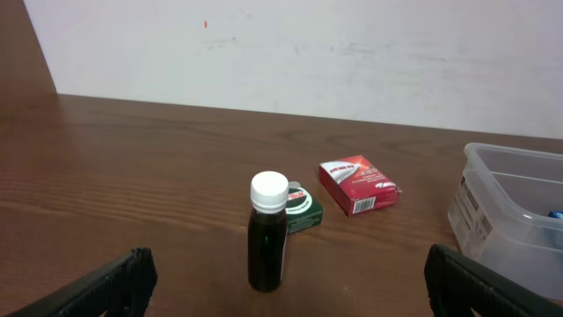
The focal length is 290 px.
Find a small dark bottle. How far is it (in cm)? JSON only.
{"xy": [268, 186], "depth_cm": 21.4}
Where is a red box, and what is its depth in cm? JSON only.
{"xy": [361, 187], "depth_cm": 35.4}
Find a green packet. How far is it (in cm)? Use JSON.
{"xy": [303, 210], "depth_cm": 32.3}
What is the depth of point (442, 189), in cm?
41.7
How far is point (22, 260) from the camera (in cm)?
27.3
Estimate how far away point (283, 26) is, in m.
0.523
